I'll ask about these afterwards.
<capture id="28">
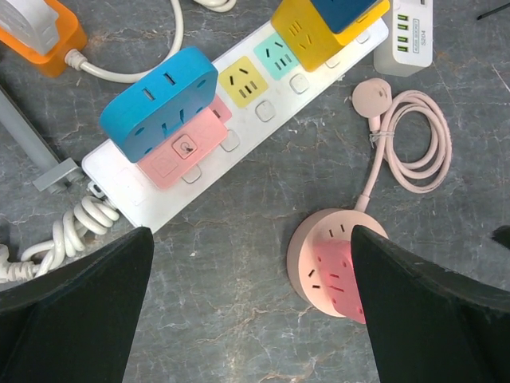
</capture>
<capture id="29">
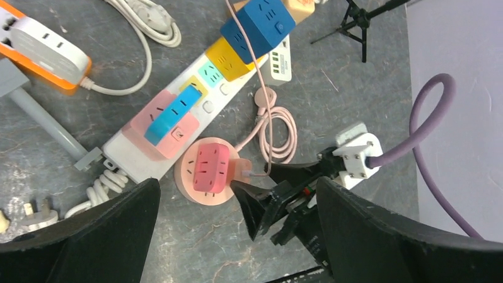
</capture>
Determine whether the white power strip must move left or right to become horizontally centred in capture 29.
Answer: Right.
